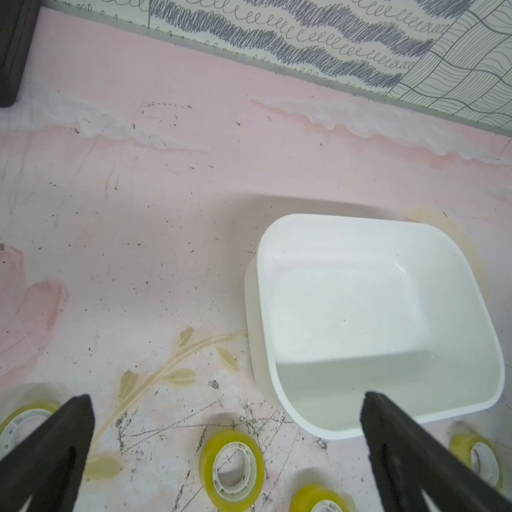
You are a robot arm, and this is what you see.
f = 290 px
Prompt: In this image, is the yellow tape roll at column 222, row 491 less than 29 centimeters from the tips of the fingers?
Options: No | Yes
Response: Yes

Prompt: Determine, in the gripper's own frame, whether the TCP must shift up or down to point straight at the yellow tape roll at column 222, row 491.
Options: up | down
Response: down

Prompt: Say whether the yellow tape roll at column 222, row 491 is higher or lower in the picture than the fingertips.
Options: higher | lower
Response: lower

